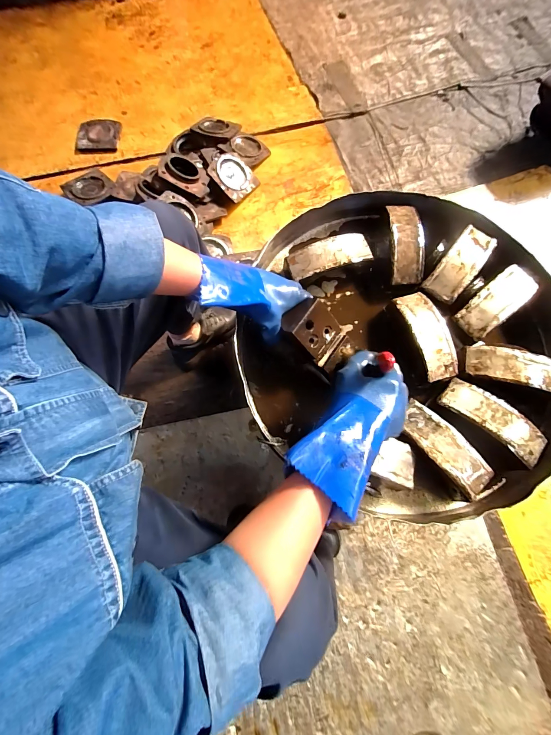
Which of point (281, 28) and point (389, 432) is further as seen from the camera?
point (281, 28)

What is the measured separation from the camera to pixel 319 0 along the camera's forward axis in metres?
1.46

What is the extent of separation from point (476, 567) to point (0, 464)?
0.95 meters

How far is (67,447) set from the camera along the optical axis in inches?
9.62

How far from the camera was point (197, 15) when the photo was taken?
1424 millimetres

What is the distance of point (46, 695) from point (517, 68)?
2.22 metres

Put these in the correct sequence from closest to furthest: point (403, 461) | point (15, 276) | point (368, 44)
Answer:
point (15, 276) < point (403, 461) < point (368, 44)

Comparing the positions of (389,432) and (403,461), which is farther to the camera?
(403,461)

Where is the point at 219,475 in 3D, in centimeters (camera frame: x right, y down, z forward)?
(-14.6, 27.3, 80.5)

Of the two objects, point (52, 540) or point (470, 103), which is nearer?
point (52, 540)

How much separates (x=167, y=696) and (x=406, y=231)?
2.145 feet

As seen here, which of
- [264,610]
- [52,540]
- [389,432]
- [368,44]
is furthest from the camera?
[368,44]

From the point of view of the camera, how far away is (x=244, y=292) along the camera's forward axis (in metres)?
0.43

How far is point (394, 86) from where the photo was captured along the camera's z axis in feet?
4.04

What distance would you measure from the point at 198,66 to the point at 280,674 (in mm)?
1947

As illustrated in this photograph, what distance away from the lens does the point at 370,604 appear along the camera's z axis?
74.7cm

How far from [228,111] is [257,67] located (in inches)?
12.50

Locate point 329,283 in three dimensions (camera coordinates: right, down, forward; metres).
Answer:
(0.107, -0.170, 0.602)

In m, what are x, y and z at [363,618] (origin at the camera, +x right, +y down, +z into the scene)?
(0.200, 0.572, 0.741)

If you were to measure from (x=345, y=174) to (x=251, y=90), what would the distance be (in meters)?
0.61

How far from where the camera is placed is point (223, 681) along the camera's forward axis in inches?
9.24

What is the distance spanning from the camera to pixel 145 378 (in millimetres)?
891

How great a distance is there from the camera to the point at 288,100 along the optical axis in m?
1.20
